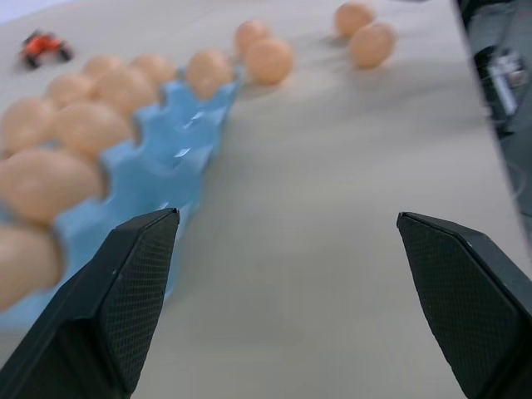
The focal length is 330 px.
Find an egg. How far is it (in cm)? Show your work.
Location: (268, 61)
Opposite edges: (244, 61), (293, 61)
Span in the image = 293 - 244 = 49 px
Actual span ≈ 4.6 cm
Distance from the camera = focal length · actual span / span in the image = 330 · 4.6 / 49 = 31.0 cm
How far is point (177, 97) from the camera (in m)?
0.234
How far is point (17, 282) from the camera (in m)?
0.140
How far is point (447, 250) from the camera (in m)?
0.075
